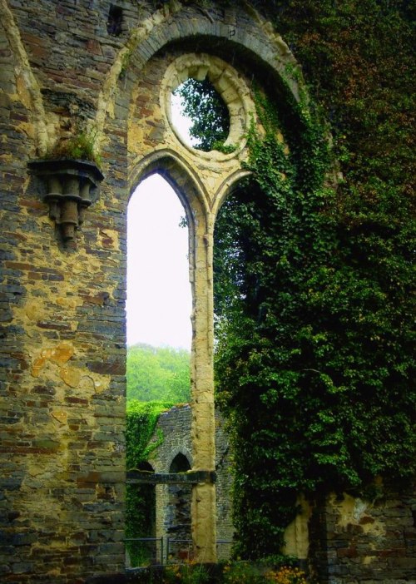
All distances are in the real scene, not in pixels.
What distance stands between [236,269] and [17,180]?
4044 millimetres

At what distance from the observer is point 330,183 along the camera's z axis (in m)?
11.1

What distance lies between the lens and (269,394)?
967cm

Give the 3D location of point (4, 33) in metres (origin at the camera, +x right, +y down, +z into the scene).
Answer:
(-2.35, -2.98, 8.43)

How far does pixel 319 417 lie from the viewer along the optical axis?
945cm

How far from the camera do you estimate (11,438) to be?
7.34m

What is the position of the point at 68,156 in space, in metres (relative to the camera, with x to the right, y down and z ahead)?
(-1.56, -1.51, 8.16)

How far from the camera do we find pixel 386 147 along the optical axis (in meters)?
11.2

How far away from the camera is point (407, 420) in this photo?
9.80m

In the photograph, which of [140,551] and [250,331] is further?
[140,551]

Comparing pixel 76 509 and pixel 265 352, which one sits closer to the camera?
pixel 76 509

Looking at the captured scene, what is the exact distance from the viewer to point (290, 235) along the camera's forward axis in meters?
10.6

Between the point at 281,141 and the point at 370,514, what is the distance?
5.62m

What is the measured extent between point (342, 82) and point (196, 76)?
2313 mm

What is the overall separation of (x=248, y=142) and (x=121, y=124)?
2459mm

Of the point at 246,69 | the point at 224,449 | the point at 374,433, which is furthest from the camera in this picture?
the point at 224,449

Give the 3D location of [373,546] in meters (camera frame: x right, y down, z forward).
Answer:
(2.14, 3.30, 9.47)

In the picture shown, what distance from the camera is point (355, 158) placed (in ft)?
37.1

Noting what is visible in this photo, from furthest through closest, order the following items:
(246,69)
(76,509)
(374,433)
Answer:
(246,69)
(374,433)
(76,509)

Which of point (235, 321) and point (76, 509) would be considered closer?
point (76, 509)

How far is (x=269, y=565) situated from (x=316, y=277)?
3842 millimetres

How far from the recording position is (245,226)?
35.1ft

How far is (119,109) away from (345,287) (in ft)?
12.7
